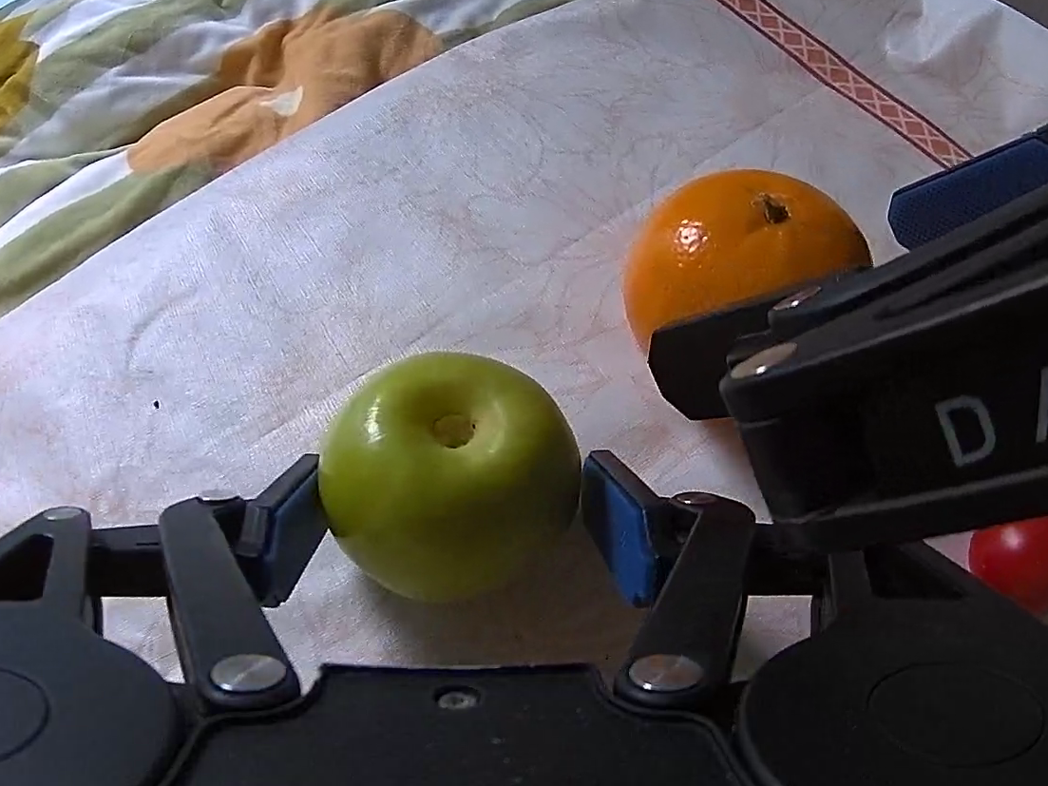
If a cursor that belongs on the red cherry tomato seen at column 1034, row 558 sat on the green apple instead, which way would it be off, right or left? left
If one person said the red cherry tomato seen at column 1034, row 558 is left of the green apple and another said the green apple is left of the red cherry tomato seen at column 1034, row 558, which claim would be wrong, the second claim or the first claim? the first claim
